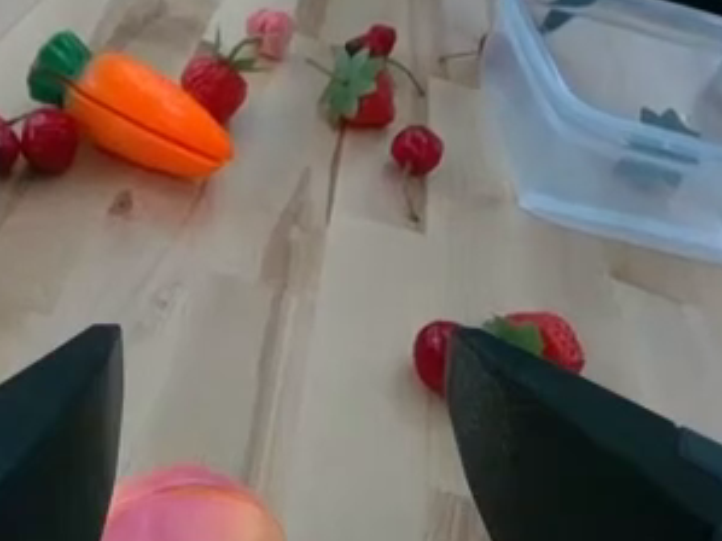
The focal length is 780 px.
From the camera, how far is the point at [679, 278]?
42.1 cm
From where the camera stands, is the point at [373, 254] or the point at [633, 56] closer?
The point at [373, 254]
Verify: the point at [498, 237] has smaller depth from the camera than the point at [88, 112]. (yes/no)
No
Checking: how far is the point at [126, 32] from my camera right now?
42.0 cm
What depth does the camera see the point at [179, 13] at?
45.5 cm
